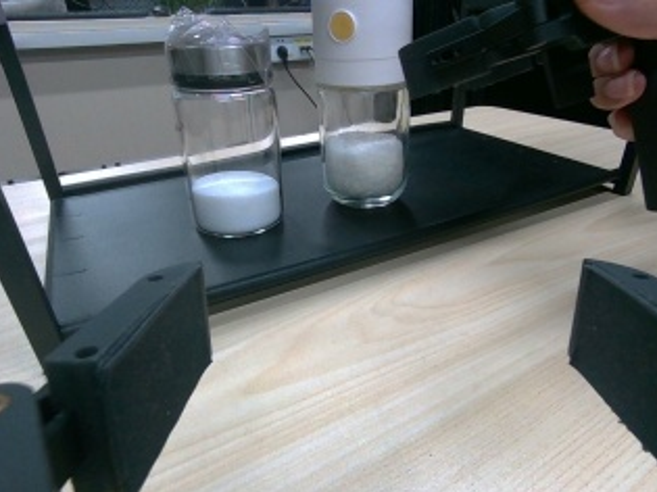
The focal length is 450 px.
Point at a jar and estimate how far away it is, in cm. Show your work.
Location: (217, 51)
Opposite edges: (179, 129), (277, 119)
Apparent size = √((277 - 179)² + (129 - 119)²) = 99 px
Actual size ≈ 5.4 cm
Depth = focal length × actual size / apparent size = 450 × 5.4 / 99 = 24.5 cm
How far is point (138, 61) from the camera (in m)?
1.42
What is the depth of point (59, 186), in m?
0.33
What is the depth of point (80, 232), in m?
0.28
